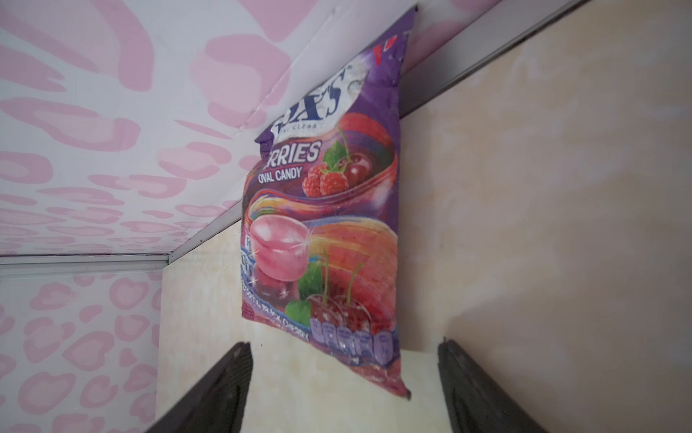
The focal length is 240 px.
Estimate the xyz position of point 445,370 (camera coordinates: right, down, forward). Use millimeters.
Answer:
(38, 53, 90)

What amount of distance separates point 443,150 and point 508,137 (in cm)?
2.4

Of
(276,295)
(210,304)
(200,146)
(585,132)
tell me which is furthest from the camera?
(210,304)

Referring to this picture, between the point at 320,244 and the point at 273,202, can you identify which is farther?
the point at 273,202

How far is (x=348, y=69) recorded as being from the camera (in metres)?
0.118

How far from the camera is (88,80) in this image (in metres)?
0.131

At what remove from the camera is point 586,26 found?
0.076m

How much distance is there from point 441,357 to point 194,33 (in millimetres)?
171

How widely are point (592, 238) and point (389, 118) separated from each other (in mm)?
78

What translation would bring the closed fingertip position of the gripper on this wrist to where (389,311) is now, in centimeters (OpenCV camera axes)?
(1.8, -1.6, 0.1)

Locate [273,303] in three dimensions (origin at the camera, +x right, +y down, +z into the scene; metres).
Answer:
(-0.038, 0.044, 0.132)

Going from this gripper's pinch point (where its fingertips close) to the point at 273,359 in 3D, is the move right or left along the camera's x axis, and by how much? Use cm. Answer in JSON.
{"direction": "left", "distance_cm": 5.6}

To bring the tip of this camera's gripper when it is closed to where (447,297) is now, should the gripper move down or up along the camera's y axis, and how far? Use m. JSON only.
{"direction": "up", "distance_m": 0.020}

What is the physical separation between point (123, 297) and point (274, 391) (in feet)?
2.007

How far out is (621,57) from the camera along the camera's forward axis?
0.229 ft

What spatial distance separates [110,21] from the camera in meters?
0.105

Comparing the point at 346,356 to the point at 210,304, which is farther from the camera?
the point at 210,304

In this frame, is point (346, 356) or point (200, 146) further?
point (200, 146)

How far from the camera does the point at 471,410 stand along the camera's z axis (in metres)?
0.072

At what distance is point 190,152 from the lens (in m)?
0.206

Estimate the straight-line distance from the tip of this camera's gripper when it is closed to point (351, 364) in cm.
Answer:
1.2

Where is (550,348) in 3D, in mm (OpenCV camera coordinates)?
(65, 38, 75)

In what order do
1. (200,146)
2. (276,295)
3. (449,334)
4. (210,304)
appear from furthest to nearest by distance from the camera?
(210,304)
(200,146)
(276,295)
(449,334)

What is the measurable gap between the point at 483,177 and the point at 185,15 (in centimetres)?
14.3

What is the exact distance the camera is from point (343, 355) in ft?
0.340

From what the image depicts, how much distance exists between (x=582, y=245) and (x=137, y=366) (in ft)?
2.665

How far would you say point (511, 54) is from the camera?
91 mm
